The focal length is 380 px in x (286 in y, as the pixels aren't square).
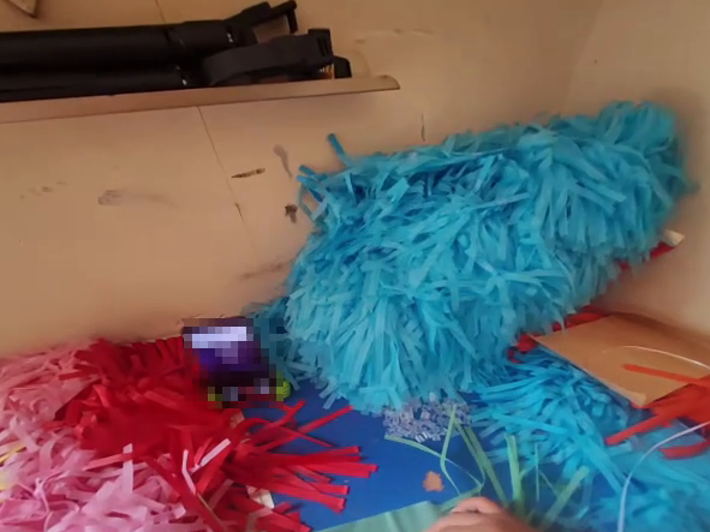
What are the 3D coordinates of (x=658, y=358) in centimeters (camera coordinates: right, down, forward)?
(40.8, 16.4, 46.6)

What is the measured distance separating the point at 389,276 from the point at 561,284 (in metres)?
0.206

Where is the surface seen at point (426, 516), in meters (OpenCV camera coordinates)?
(0.073, 0.341, 0.327)

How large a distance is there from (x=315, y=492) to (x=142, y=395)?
248 mm

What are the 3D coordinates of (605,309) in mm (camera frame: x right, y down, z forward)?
(389, 90, 564)

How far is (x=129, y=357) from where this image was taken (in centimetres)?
53.1

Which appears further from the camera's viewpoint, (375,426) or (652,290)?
(652,290)

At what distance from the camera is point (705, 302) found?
1.542ft

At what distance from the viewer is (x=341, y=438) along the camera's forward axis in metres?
0.417

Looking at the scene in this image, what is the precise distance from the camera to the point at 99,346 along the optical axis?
1.760 ft

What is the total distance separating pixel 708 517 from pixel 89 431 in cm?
67.0

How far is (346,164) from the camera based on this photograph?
0.538 m

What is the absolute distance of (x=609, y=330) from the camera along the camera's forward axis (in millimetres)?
539

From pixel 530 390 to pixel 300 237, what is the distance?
43.1cm

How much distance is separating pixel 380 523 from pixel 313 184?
0.529m

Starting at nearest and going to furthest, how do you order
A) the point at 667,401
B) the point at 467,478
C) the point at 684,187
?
1. the point at 467,478
2. the point at 667,401
3. the point at 684,187

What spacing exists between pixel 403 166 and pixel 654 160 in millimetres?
285

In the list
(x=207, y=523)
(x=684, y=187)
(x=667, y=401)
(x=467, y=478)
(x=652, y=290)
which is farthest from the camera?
(x=652, y=290)

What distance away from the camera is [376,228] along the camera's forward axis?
1.595 feet

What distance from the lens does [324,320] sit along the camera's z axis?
495 mm

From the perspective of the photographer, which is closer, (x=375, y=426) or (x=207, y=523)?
(x=207, y=523)

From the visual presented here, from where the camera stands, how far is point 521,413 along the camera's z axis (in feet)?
1.394
